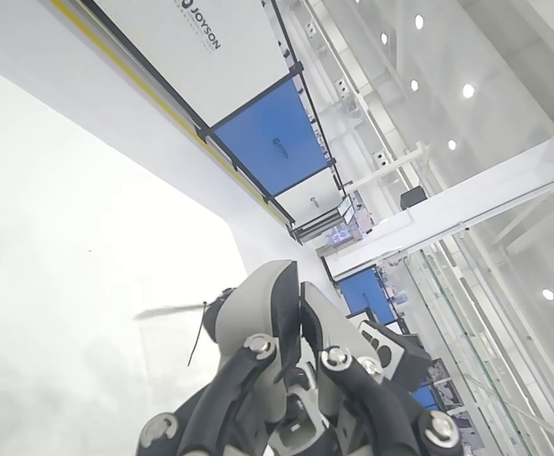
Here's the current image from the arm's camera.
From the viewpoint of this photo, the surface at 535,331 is 364 centimeters away.
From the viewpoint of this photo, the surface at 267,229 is 271 centimeters away.
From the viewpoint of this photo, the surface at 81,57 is 154 centimeters away.
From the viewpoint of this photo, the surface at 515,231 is 373 centimeters away.
